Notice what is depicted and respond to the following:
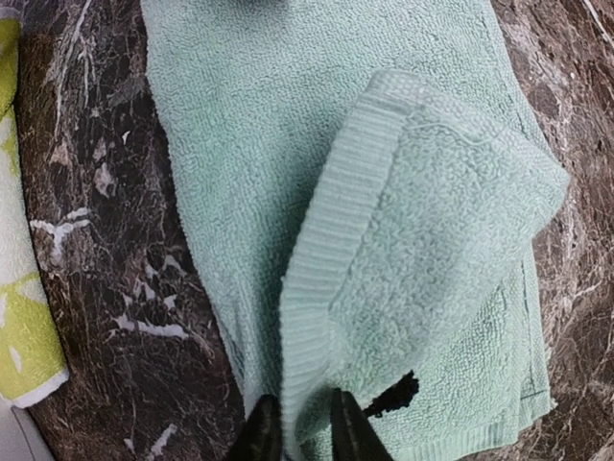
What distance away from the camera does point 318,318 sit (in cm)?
8.7

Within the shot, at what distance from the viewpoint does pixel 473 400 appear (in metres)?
0.104

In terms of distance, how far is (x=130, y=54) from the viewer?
5.00 inches

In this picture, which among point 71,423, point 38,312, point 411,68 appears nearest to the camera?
point 411,68

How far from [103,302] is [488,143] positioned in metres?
0.166

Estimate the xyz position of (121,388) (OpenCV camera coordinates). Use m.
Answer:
(-0.091, 0.081, 0.140)

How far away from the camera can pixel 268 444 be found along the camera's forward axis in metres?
0.063

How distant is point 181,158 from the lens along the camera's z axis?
4.04 inches

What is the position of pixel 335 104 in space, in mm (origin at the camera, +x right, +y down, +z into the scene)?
(12, -43, 105)

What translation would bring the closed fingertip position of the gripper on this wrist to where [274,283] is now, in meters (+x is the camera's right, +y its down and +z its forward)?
(-0.010, -0.038, 0.007)

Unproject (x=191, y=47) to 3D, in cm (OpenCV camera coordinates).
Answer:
(-3.7, -6.3, 9.7)

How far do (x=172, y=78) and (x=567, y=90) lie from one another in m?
0.166

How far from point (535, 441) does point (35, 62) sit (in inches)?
13.89

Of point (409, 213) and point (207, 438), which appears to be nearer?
point (409, 213)

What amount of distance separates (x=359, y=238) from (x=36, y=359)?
0.533 ft

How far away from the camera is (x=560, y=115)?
0.351 ft

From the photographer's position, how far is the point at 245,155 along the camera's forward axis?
10.3 cm

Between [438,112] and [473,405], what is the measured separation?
10.8 centimetres

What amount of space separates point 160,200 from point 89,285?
6.0 cm

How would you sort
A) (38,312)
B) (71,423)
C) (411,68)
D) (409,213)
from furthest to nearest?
(71,423) → (38,312) → (411,68) → (409,213)

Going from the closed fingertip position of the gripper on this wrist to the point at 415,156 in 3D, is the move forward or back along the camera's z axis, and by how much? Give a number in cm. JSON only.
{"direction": "back", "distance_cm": 1.8}

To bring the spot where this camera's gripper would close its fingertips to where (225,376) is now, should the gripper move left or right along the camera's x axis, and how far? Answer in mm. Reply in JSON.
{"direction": "left", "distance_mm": 34}

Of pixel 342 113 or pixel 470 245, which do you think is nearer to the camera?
pixel 470 245

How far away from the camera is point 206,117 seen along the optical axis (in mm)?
101

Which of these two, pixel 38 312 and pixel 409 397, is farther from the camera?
pixel 38 312

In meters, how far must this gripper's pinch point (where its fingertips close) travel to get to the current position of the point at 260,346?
0.024

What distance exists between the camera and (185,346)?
133mm
